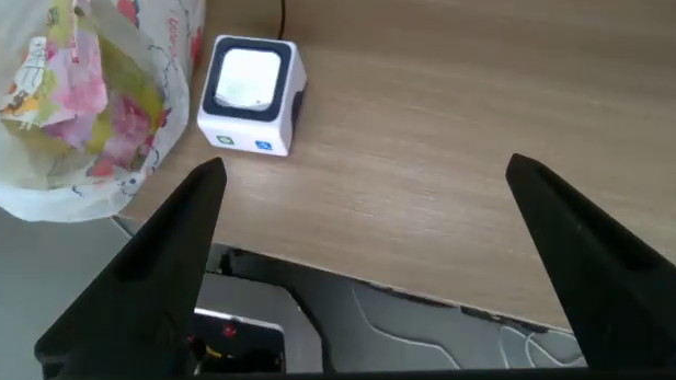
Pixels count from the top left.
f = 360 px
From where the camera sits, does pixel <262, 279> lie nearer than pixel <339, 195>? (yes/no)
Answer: No
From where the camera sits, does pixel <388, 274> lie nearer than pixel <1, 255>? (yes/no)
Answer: Yes
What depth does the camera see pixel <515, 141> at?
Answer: The camera's distance to pixel <515, 141> comes out to 419 millimeters.
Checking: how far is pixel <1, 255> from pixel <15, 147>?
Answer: The estimated distance from pixel <15, 147> to pixel <1, 255> is 1102 millimeters.
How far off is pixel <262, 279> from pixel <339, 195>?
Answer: Pixel <339, 195> and pixel <262, 279> are 789 millimeters apart.
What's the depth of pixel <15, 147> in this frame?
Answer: The range from the camera to pixel <15, 147> is 378 millimeters.
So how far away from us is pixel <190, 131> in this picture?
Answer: The photo places pixel <190, 131> at a depth of 441 millimeters.
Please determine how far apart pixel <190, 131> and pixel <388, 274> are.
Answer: Measured in 3D, the distance from pixel <190, 131> to pixel <388, 274> is 294 millimeters.
